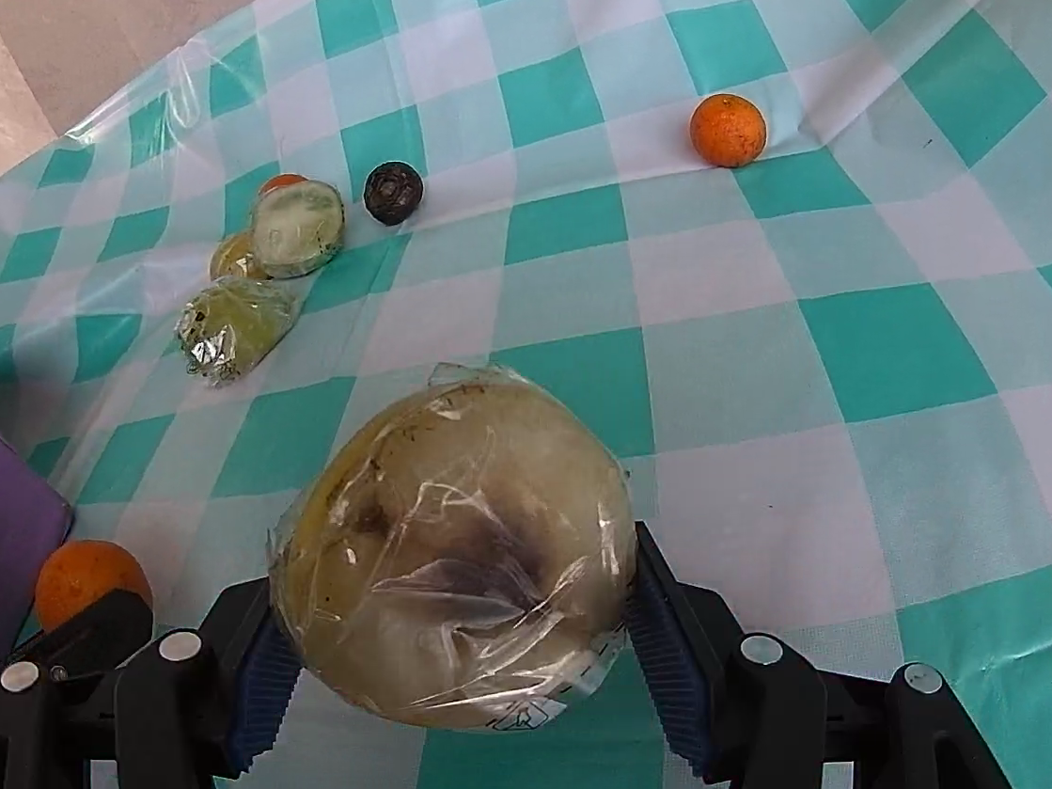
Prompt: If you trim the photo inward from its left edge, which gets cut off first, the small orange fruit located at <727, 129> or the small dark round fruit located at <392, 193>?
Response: The small dark round fruit.

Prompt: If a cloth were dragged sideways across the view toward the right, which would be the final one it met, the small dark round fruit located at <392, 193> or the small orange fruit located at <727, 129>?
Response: The small orange fruit.

